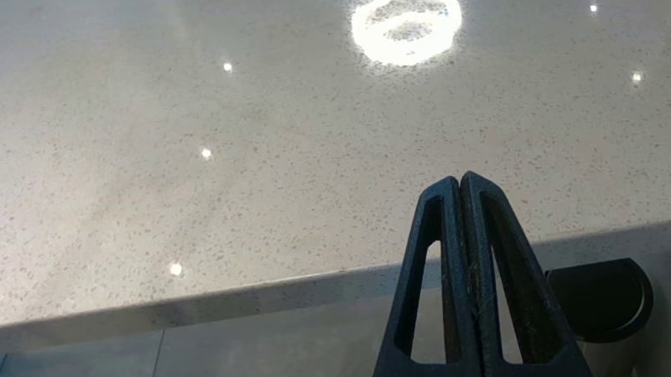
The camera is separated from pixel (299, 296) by 39.5 centimeters.
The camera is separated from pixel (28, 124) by 60.2 centimeters.
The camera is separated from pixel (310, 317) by 130.8 centimeters.
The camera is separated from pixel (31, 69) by 68.3 centimeters.
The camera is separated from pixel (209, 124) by 53.3 centimeters.
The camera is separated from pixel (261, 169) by 47.2 centimeters.
